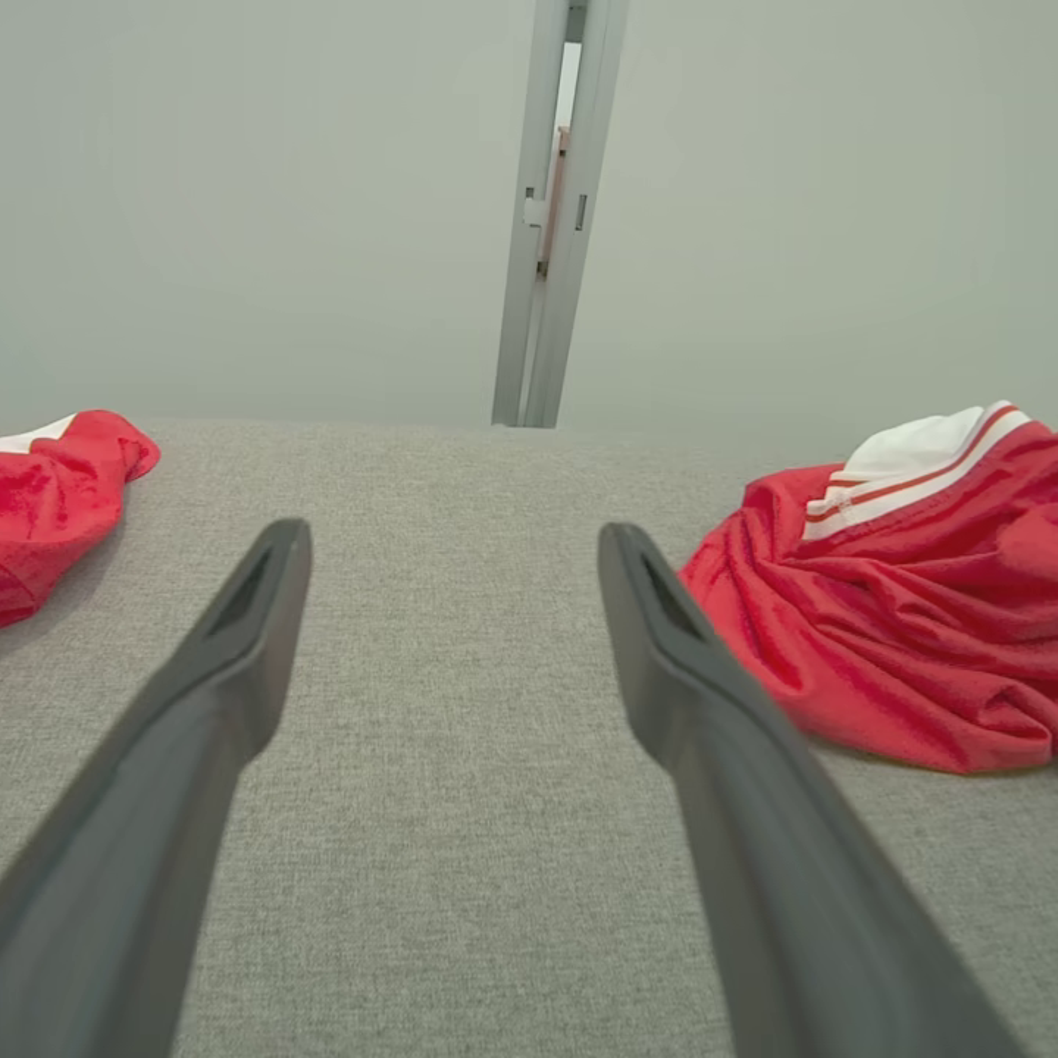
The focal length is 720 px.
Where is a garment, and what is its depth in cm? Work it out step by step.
Pixel: (932, 592)
Opposite edges: (934, 767), (983, 409)
Size in pixels = √((983 - 934)² + (767 - 409)²) = 361 px
True size ≈ 14.6 cm
Depth = focal length · true size / size in pixels = 720 · 14.6 / 361 = 29.1 cm
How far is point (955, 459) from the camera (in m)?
0.29
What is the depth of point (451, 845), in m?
0.23
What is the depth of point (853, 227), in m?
0.78
